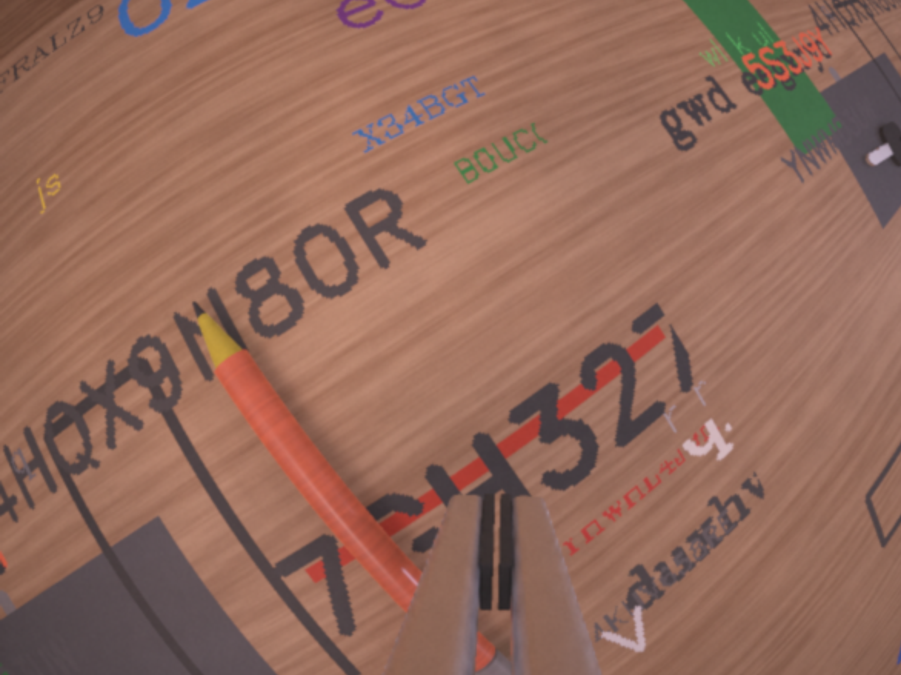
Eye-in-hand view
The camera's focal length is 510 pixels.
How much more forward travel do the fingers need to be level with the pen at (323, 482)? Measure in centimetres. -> ~0.5 cm
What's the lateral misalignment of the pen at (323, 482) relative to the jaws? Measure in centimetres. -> left: 4.0 cm
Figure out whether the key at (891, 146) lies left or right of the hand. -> right
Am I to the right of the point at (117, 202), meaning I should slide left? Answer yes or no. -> yes
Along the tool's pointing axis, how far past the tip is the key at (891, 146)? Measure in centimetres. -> ~10.8 cm
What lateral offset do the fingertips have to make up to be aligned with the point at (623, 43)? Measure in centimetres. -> right: 4.3 cm
